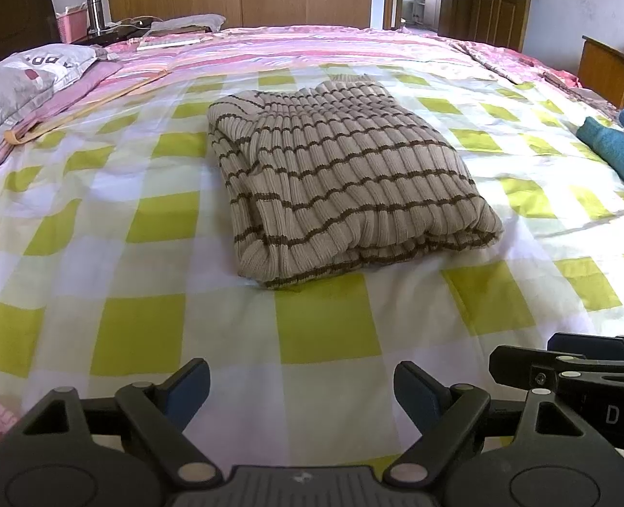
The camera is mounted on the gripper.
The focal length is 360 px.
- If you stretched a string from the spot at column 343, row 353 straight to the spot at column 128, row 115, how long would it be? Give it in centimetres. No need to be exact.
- Close to 46 centimetres.
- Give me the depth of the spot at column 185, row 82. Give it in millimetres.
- About 578 millimetres.
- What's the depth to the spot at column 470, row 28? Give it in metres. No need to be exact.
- It's 2.60 metres away.
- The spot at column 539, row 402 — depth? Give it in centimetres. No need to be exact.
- Roughly 8 centimetres.
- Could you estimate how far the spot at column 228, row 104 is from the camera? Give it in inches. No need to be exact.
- 12 inches from the camera.
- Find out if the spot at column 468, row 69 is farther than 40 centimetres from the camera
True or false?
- true
